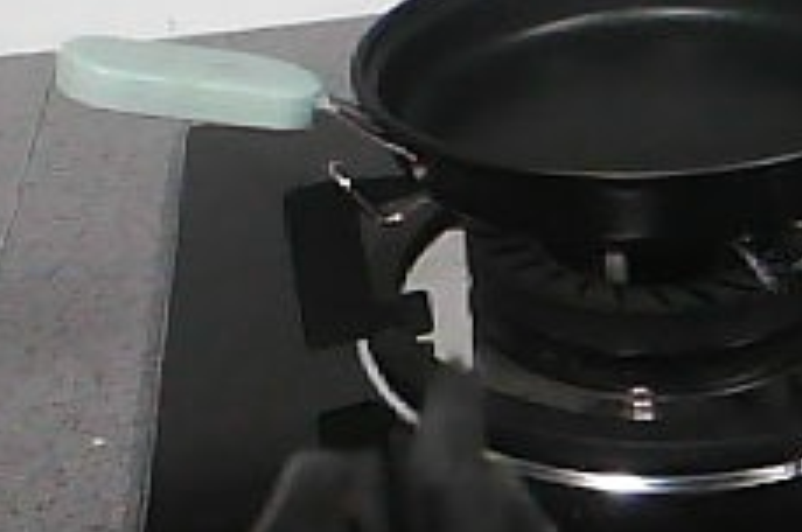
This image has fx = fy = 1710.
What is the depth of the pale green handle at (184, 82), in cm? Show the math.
Actual size ≈ 6.6 cm
Endpoints: (56, 69), (324, 97)
Apparent size = √((324 - 56)² + (97 - 69)²) = 269 px
Depth = focal length × actual size / apparent size = 1710 × 6.6 / 269 = 42.0 cm
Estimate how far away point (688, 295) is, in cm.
44.8
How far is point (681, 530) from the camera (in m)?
0.416
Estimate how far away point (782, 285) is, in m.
0.441
